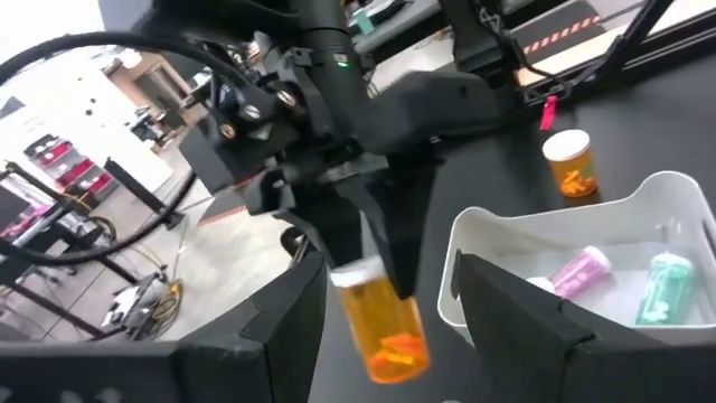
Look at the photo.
Question: Swinging the camera right or left: which one points it more at the pink bottle near [587, 268]?
Answer: right

Question: Rotating the picture 90 degrees counterclockwise, which would sit farther right, the white cap near [565, 146] or the small teal bottle near [665, 302]?
Answer: the small teal bottle

Question: Want the white cap near [565, 146] farther from the image centre? Push it from which side, left or right?
Answer: left

Question: If a loop walks image rows from top to bottom, which of the white cap near [565, 146] or the small teal bottle near [665, 302] does it hit first?
Answer: the white cap

